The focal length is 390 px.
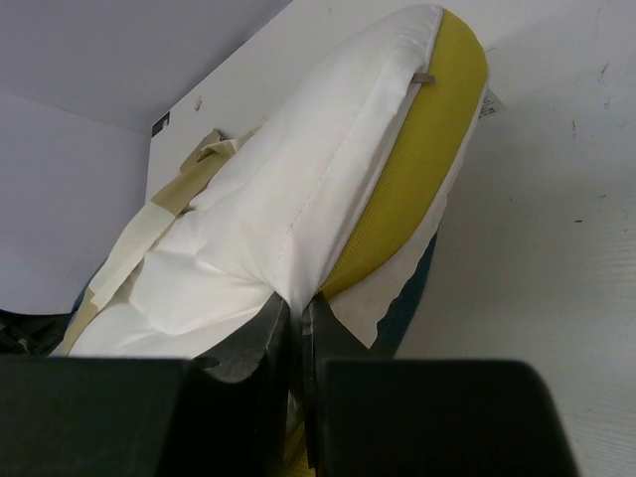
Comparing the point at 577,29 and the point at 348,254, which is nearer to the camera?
the point at 348,254

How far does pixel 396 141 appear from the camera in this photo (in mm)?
145

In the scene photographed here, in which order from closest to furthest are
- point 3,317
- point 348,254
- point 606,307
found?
1. point 348,254
2. point 606,307
3. point 3,317

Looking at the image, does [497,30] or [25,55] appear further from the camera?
[25,55]

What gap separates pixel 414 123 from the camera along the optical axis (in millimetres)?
147

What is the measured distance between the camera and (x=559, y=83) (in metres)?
0.293

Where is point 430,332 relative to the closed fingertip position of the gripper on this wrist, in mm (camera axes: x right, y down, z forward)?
(106, 62, 196)

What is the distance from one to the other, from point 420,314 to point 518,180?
141mm

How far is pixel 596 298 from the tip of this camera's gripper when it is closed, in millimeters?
223

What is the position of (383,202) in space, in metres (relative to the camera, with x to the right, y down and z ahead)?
(0.023, -0.015, 0.140)

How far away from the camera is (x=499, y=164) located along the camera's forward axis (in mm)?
320

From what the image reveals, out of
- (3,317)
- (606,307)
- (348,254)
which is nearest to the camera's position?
(348,254)

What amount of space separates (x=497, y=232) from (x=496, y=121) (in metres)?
0.094

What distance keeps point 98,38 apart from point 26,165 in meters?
0.355

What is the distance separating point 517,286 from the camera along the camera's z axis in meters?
0.297

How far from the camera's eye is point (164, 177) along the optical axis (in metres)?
0.885

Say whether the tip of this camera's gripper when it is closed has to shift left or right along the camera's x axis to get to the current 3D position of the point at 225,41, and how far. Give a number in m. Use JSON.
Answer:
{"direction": "left", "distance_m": 0.160}

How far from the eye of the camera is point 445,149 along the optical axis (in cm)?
14.9

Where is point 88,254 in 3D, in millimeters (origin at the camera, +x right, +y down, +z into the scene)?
(-536, 24, 901)

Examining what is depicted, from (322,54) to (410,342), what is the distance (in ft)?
1.252

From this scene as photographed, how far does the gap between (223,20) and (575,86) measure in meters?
0.559

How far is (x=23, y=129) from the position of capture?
84.3 centimetres

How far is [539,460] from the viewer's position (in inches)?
1.10

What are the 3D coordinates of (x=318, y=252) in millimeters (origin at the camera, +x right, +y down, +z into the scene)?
(0, 3, 130)

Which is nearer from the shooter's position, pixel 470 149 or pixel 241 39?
pixel 470 149

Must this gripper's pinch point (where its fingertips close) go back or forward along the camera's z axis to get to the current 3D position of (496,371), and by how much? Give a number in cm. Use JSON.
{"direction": "back", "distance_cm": 11.7}

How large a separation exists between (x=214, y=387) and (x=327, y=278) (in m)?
0.091
